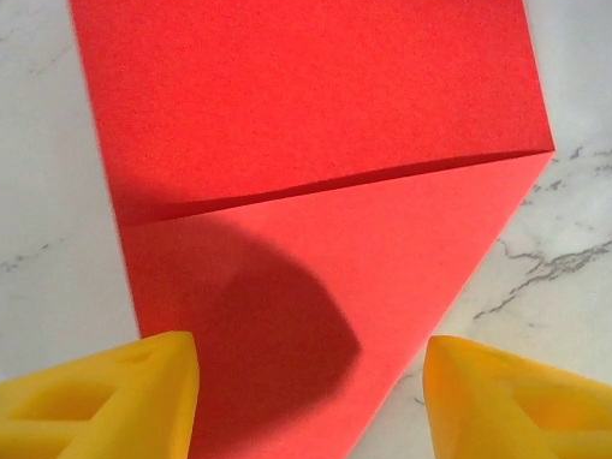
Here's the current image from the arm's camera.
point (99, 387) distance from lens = 7 cm
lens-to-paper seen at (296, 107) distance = 12 cm
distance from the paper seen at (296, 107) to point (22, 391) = 8 cm
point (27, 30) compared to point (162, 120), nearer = Point (162, 120)
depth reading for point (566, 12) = 11 cm
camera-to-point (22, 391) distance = 7 cm
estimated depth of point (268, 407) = 11 cm
